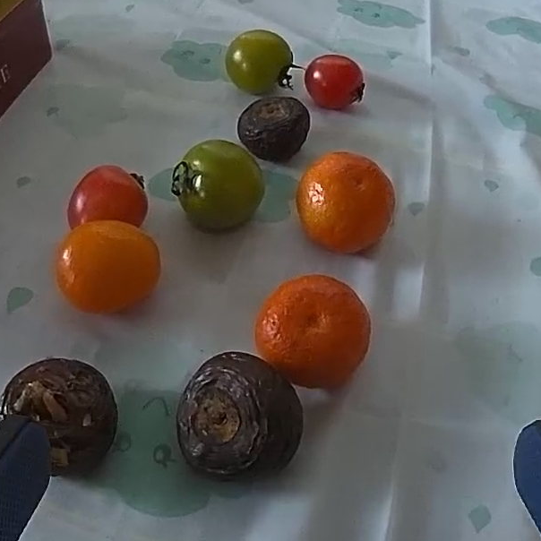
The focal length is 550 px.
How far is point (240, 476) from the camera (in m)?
0.157
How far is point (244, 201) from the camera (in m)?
0.220
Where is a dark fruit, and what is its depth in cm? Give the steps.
Position in the image: (240, 415)
Endpoints: (176, 415), (302, 415)
Size in pixels = 302 - 176 = 126 px
True size ≈ 3.9 cm
Depth = focal length · true size / size in pixels = 550 · 3.9 / 126 = 17.0 cm
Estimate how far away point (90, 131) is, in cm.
27.9
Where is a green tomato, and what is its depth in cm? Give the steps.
Position in the image: (215, 181)
Endpoints: (196, 144), (241, 223)
Size in pixels = √((241 - 196)² + (223 - 144)²) = 91 px
True size ≈ 3.7 cm
Depth = focal length · true size / size in pixels = 550 · 3.7 / 91 = 22.4 cm
